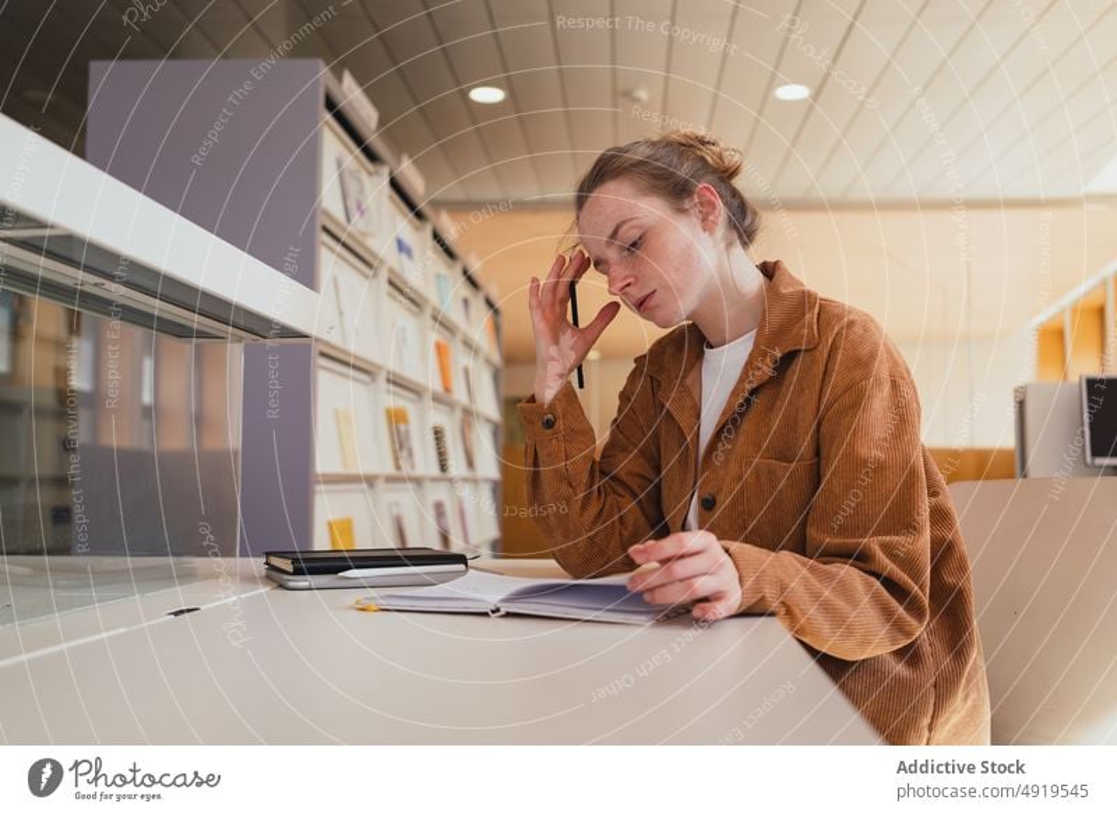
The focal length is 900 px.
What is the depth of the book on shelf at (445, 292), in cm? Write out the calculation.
Opposite edges: (442, 272), (446, 312)
Physical size ≈ 17.6 cm
Size in the image = √((446 - 442)² + (312 - 272)²) = 40 px
Distance from the camera = focal length × physical size / size in the image = 900 × 17.6 / 40 = 396.0 cm
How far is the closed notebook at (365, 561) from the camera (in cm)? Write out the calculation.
Opposite edges: (263, 564), (467, 559)
Physical size ≈ 22.6 cm
Size in the image = √((467 - 263)² + (564 - 559)²) = 204 px
Distance from the camera = focal length × physical size / size in the image = 900 × 22.6 / 204 = 99.7 cm
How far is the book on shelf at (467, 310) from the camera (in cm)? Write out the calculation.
Opposite edges: (464, 295), (469, 330)
Physical size ≈ 18.5 cm
Size in the image = √((469 - 464)² + (330 - 295)²) = 35 px
Distance from the camera = focal length × physical size / size in the image = 900 × 18.5 / 35 = 475.7 cm
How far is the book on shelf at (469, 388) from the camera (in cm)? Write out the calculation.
Opposite edges: (467, 365), (472, 405)
Physical size ≈ 20.1 cm
Size in the image = √((472 - 467)² + (405 - 365)²) = 40 px
Distance from the camera = focal length × physical size / size in the image = 900 × 20.1 / 40 = 452.2 cm
